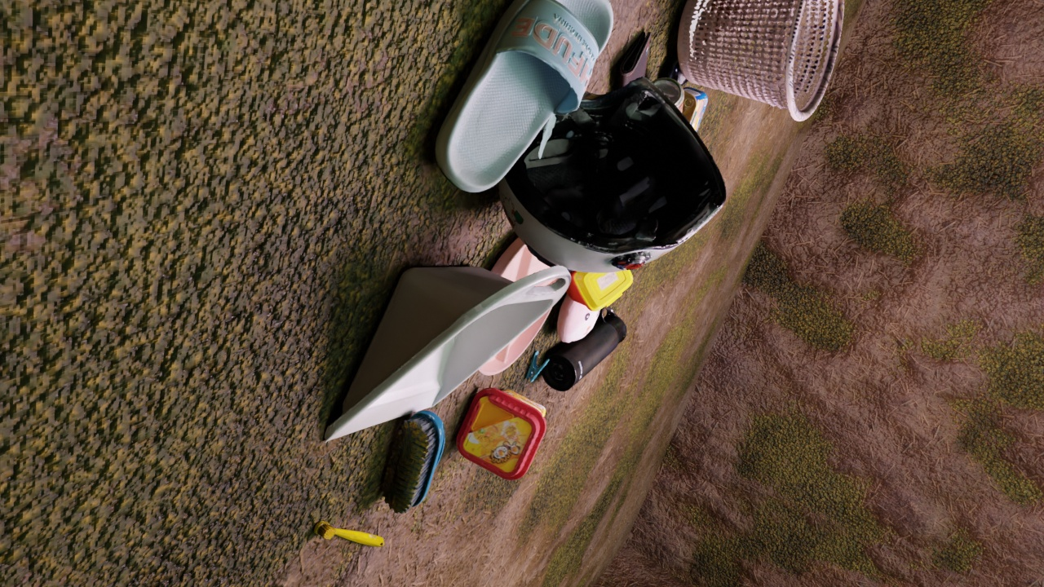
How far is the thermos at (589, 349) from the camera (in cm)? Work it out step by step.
Edges: (545, 382), (619, 316)
Real size across the line of sight ~ 18.2 cm
Size in the image = sqrt((619 - 545)**2 + (382 - 316)**2) = 99 px
Focal length ~ 750 px
Depth = focal length * real size / size in the image = 750 * 18.2 / 99 = 137.9 cm
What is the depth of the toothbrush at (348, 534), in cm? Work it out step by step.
Edges: (314, 527), (383, 545)
Real size across the line of sight ~ 8.9 cm
Size in the image = sqrt((383 - 314)**2 + (545 - 527)**2) = 71 px
Depth = focal length * real size / size in the image = 750 * 8.9 / 71 = 94.0 cm
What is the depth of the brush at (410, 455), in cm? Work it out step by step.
Edges: (431, 411), (394, 510)
Real size across the line of sight ~ 13.5 cm
Size in the image = sqrt((431 - 394)**2 + (510 - 411)**2) = 106 px
Depth = focal length * real size / size in the image = 750 * 13.5 / 106 = 95.5 cm
